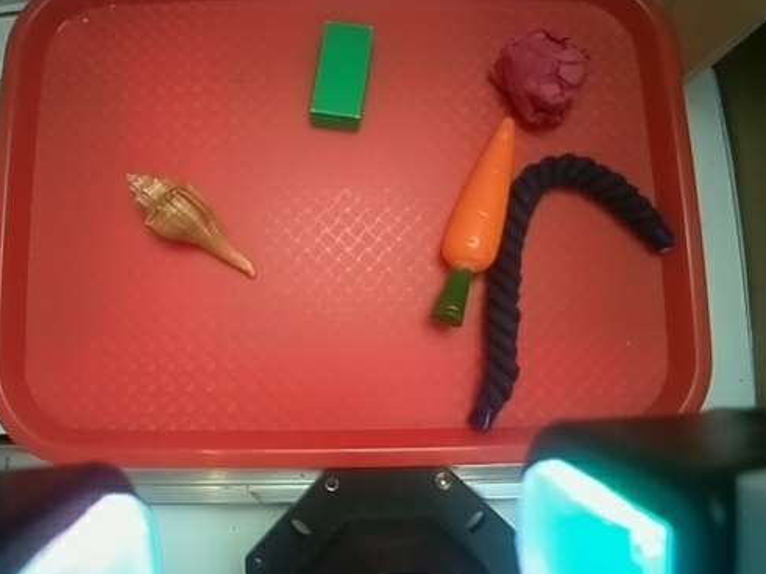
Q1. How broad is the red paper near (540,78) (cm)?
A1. 4.9

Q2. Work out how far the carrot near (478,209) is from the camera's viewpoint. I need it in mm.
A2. 281

